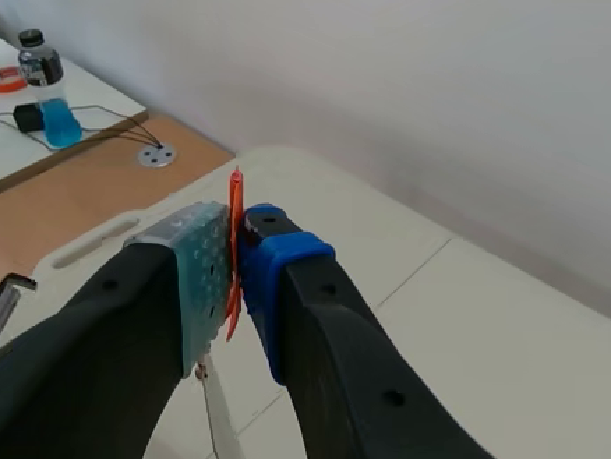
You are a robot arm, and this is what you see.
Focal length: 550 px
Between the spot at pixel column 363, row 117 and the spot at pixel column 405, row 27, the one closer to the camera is the spot at pixel column 405, row 27.
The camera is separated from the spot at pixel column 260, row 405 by 45.6 cm.
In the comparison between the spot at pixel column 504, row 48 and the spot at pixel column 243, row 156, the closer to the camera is the spot at pixel column 504, row 48.
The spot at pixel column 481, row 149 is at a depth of 68.3 cm.
